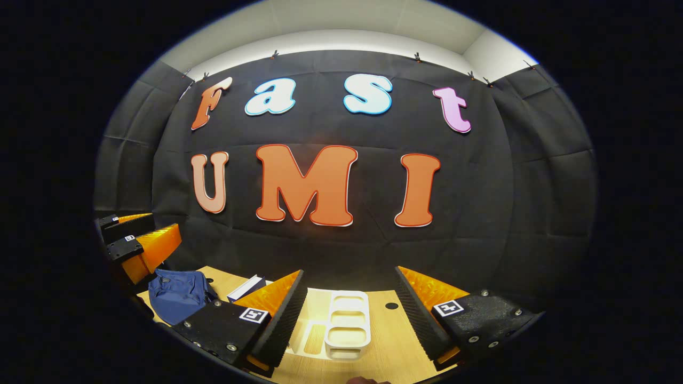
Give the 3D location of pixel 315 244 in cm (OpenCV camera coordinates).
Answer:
(-10.2, 20.3, 60.7)

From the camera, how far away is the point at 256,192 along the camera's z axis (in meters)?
0.576

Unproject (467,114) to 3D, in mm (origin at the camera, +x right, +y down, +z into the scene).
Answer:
(534, -398, 507)

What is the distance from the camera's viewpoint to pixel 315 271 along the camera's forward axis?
631 millimetres

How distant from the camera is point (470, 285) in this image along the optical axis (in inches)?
22.86

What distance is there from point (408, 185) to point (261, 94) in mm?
703

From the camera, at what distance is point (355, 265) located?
2.025ft

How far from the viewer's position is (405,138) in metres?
0.530

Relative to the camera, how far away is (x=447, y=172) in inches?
21.32

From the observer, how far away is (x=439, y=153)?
1.748 ft

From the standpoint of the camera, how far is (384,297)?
0.602 meters

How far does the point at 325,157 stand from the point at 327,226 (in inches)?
10.56

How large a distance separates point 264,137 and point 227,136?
0.190 m

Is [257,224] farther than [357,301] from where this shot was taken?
Yes

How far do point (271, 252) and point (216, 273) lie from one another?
0.436 metres

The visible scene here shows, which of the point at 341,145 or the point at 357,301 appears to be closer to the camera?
the point at 357,301

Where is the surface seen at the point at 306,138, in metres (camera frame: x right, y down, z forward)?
(-0.123, -0.220, 0.538)

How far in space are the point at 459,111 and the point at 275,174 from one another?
788 millimetres

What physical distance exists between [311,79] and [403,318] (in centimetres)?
107.8

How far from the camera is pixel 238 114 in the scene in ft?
1.742

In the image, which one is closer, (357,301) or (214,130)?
(357,301)
